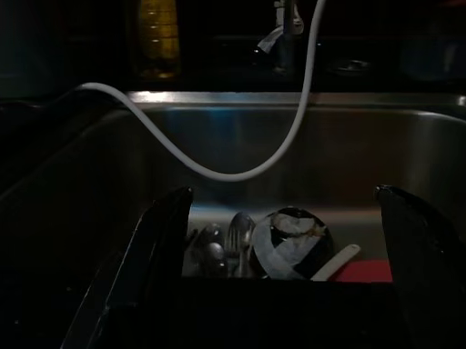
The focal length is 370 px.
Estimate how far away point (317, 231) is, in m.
0.497
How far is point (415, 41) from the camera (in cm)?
54.4
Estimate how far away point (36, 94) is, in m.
0.457
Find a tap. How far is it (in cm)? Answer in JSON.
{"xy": [282, 13], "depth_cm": 53.1}
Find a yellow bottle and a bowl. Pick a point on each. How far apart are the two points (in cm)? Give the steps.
Yellow bottle: at (159, 13), depth ≈ 54.8 cm
Bowl: at (295, 240), depth ≈ 47.8 cm
Offset in the image plane ≈ 37.5 cm
Depth offset = 54.8 − 47.8 = 7.0 cm
Straight-line distance = √(offset in the image plane² + depth offset²) = √(37.5² + 7.0²) = 38.1 cm
